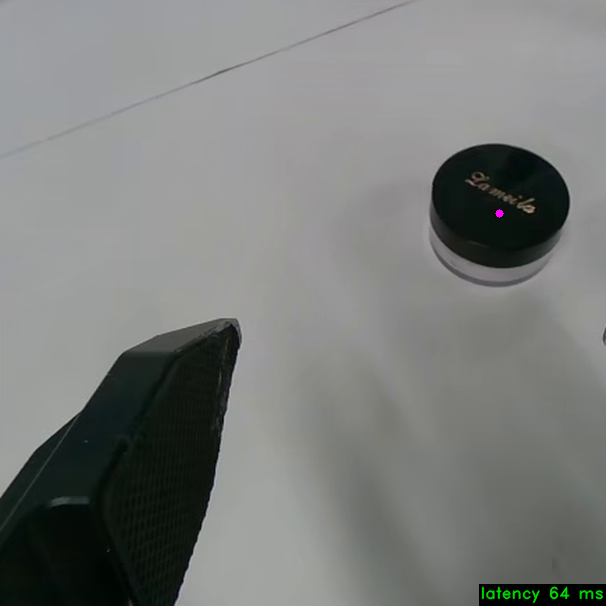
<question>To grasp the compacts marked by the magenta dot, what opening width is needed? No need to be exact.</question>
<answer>Probably around 5 centimetres.</answer>
